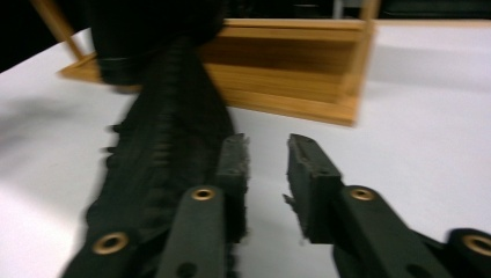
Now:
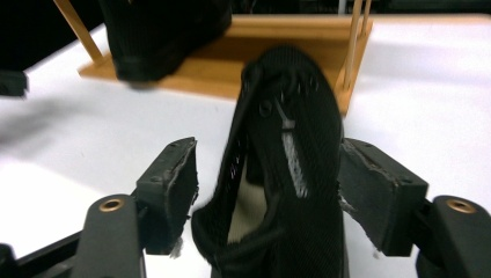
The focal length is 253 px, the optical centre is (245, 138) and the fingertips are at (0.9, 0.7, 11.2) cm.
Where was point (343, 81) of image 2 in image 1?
[346, 87]
